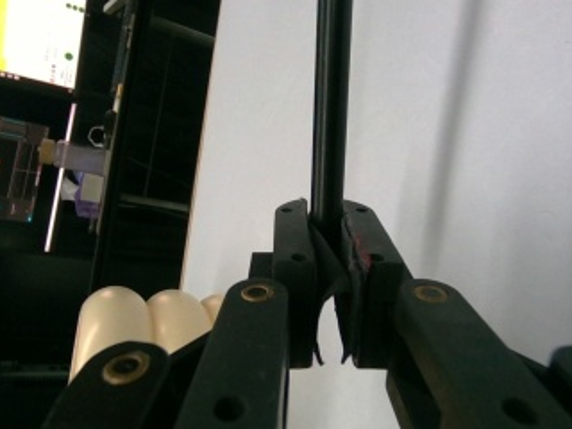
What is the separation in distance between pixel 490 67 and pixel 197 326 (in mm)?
169

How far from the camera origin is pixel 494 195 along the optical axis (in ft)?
0.370

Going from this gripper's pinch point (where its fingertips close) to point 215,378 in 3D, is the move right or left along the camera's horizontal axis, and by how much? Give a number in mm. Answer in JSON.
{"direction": "left", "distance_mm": 18}

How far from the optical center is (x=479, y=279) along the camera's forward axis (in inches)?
4.43

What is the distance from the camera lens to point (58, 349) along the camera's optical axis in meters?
1.628

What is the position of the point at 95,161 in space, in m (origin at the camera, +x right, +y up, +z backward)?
(-0.592, 0.164, -1.198)

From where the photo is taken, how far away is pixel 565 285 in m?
0.093

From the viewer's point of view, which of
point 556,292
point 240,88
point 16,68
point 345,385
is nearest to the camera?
point 556,292

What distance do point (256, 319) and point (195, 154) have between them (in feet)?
5.735

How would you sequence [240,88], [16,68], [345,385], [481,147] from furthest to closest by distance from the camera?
[16,68]
[240,88]
[345,385]
[481,147]

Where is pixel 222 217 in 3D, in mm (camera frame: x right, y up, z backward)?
(-54, -2, -333)

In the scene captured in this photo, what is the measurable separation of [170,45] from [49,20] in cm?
45.7

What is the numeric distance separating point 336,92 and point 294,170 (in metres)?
0.135

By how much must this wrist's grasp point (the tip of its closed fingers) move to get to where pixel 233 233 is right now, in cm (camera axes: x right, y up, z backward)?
(-5.0, -0.7, -18.9)

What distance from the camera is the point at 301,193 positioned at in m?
0.215

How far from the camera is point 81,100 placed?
1.578 m

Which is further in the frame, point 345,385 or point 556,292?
point 345,385

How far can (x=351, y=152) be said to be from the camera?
178mm

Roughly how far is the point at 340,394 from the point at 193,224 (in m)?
0.291

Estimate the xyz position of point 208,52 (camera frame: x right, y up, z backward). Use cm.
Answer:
(-35.3, 73.3, -175.3)

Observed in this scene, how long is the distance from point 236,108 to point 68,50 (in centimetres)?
153.6

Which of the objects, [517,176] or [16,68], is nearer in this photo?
[517,176]

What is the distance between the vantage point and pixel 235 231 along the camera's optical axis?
0.301 m

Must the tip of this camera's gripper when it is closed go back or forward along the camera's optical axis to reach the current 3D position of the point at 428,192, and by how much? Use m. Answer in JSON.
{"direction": "forward", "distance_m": 0.021}

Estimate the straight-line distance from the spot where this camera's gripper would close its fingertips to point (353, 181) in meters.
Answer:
0.068

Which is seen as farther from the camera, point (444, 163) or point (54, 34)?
point (54, 34)

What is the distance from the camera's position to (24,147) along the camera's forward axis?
57.26 inches
